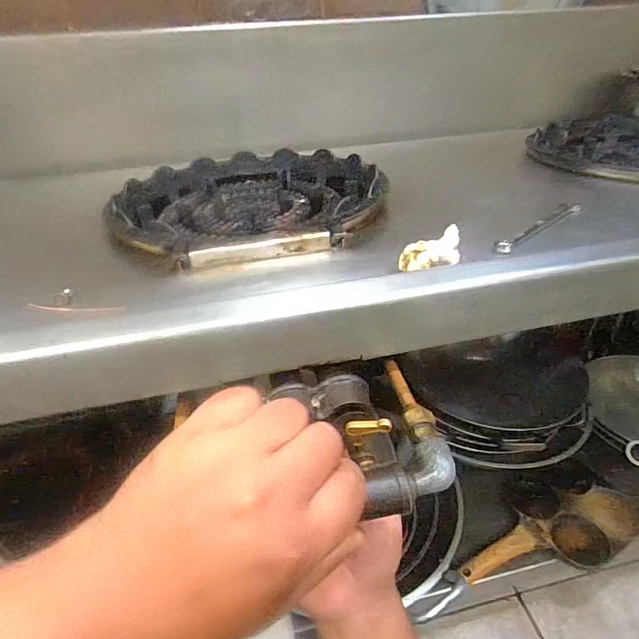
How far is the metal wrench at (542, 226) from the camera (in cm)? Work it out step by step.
Opposite edges: (494, 252), (580, 205)
Real size parallel to the image plane ≈ 9.2 cm
Apparent size = √((580 - 494)² + (252 - 205)²) = 98 px
Focal length ≈ 410 px
Distance from the camera = focal length × real size / apparent size = 410 × 9.2 / 98 = 38.5 cm
